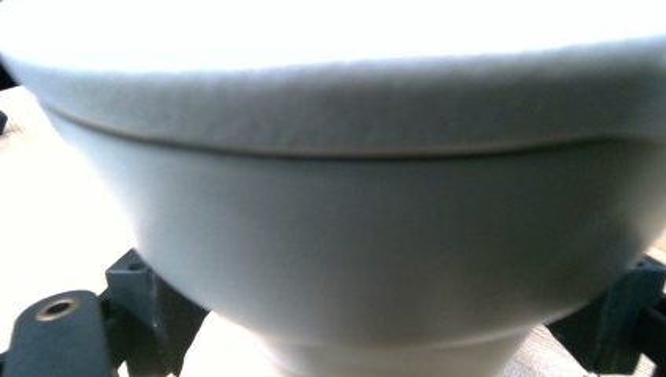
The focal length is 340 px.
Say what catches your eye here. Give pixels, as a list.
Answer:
- cup (377, 236)

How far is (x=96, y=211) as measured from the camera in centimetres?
23.0

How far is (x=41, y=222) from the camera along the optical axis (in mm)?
227

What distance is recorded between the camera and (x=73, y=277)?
18.5 cm

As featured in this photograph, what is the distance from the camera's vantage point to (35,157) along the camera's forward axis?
30.0cm

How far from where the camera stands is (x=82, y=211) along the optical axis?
232mm

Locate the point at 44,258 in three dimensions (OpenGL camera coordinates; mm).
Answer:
(-168, -41, -198)

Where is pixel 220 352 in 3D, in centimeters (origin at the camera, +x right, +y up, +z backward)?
(-4.6, -6.8, -14.0)

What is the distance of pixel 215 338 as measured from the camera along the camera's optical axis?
147 millimetres

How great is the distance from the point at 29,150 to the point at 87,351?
0.357m

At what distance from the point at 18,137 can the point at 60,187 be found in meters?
0.133

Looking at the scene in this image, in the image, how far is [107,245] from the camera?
20.2 cm

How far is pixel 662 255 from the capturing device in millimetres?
171
